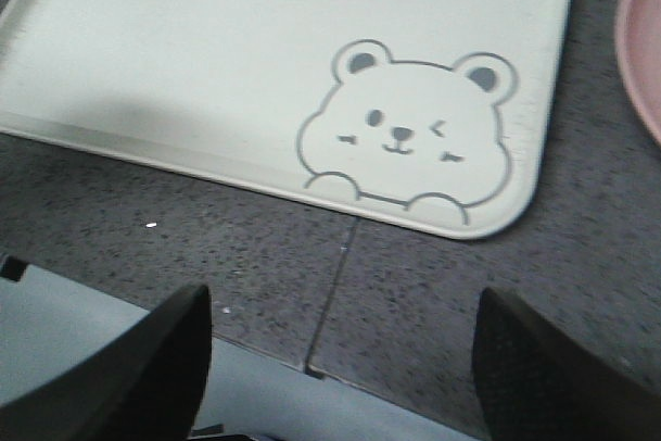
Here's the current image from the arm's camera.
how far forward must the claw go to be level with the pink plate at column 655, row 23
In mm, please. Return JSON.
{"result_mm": 183}
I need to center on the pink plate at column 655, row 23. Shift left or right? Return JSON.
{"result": "right"}
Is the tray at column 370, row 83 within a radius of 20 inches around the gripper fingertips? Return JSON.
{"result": true}
